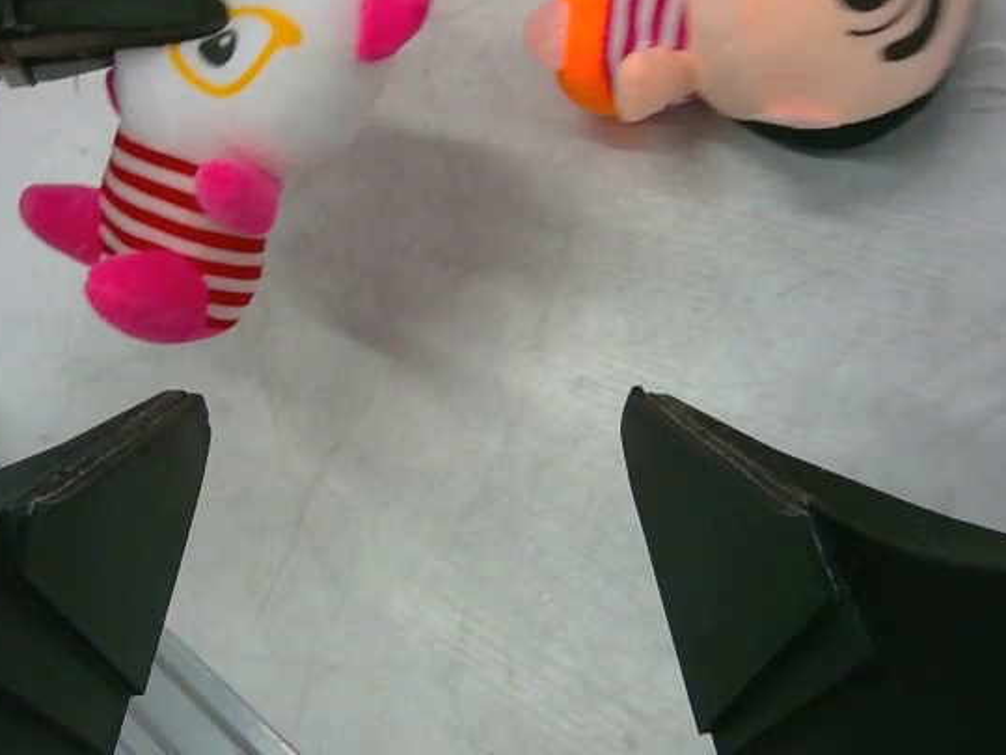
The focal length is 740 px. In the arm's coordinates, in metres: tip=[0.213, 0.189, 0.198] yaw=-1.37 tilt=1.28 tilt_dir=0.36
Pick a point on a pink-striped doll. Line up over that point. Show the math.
Pink-striped doll: at (230, 110)
Going straight down, the gripper lands at: (627, 498)
Offset right in the image ≈ -0.096 m
Offset up in the image ≈ 0.127 m
Image right, in the arm's axes = (cos(yaw), sin(yaw)) = (cos(-1.37), sin(-1.37)) = (0.199, -0.980)
Image up, in the arm's axes = (-sin(yaw), cos(yaw)) = (0.980, 0.199)
Move = offset right * image right + offset up * image up = -0.096 * (0.199, -0.980) + 0.127 * (0.980, 0.199) = (0.105, 0.119) m
Target = tip + move = (0.213, 0.189) + (0.105, 0.119) = (0.318, 0.308) m
Length of the move = sqrt(0.105^2 + 0.119^2) = 0.159 m
Lined up already (within 0.02 m)? 0.159 >= 0.02, so no
